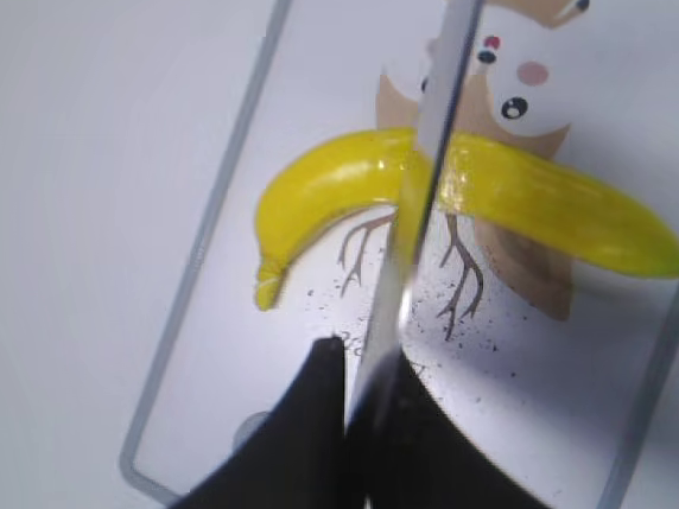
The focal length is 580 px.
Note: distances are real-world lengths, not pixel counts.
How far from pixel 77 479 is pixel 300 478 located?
1.006ft

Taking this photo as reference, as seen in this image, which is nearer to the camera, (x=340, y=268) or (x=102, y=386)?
(x=340, y=268)

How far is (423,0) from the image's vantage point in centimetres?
27.3

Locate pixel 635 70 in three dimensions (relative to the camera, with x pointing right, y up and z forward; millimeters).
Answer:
(129, 80, 251)

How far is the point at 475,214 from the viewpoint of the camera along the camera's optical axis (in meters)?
0.245

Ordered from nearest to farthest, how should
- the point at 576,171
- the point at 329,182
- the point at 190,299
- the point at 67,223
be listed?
1. the point at 576,171
2. the point at 329,182
3. the point at 190,299
4. the point at 67,223

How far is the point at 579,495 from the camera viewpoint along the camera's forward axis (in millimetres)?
257

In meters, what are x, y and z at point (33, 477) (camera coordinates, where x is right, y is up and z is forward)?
(-0.171, -0.124, 0.336)

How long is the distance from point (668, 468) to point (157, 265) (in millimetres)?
260

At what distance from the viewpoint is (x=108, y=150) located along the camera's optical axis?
1.059ft

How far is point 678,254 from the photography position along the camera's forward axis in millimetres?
224

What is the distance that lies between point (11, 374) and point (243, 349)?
0.478 feet

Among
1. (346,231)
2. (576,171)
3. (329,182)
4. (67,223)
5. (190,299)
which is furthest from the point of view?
(67,223)

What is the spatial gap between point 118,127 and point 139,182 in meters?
0.033

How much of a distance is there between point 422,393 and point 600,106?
20.8 cm

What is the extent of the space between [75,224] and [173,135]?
7.7cm

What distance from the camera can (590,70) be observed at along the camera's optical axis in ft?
0.837

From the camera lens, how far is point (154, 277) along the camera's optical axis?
1.036 ft

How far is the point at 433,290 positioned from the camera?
27.3cm

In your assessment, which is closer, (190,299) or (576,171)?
(576,171)

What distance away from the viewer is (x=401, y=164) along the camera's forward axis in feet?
0.804

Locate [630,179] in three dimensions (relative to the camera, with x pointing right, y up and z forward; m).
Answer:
(0.126, 0.032, 0.252)
